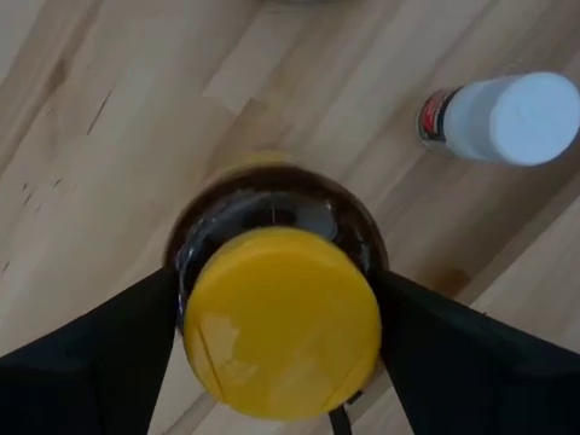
**What move in the plane normal to the approach direction makes the tool tip face the small white bottle head-on?**
right 0.085 metres and up 0.042 metres

**0.031 metres forward along the gripper axis — would that still leave it short of the small white bottle?**
yes

**fingertips to the yellow cap under 0.015 metres?**
no

